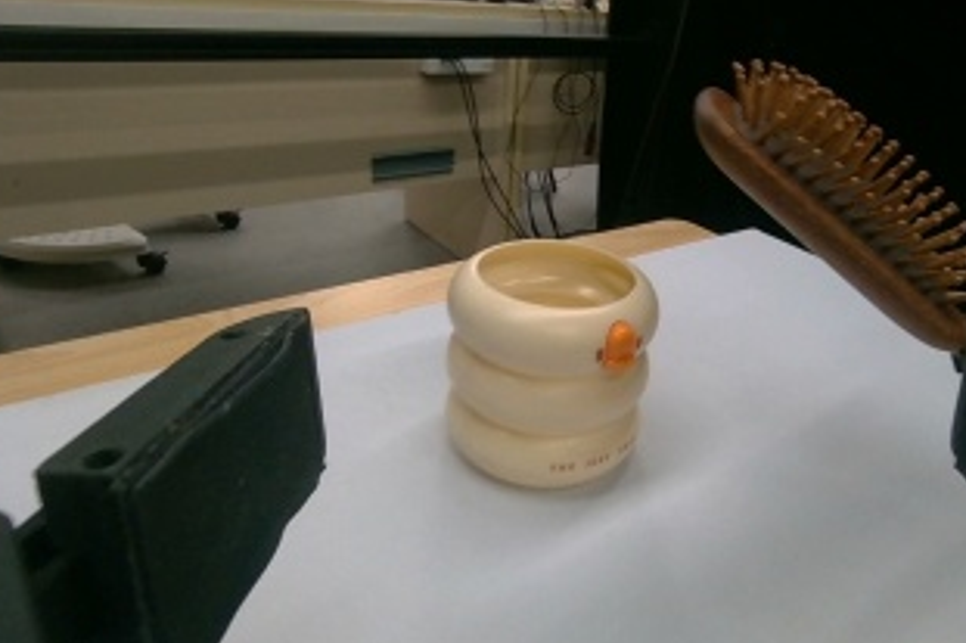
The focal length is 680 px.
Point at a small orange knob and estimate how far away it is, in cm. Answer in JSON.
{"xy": [619, 346], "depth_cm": 29.6}
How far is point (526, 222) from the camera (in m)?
1.88
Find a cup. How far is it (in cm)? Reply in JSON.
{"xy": [551, 364], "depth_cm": 29.5}
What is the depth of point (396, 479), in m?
0.33
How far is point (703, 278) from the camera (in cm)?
58.2
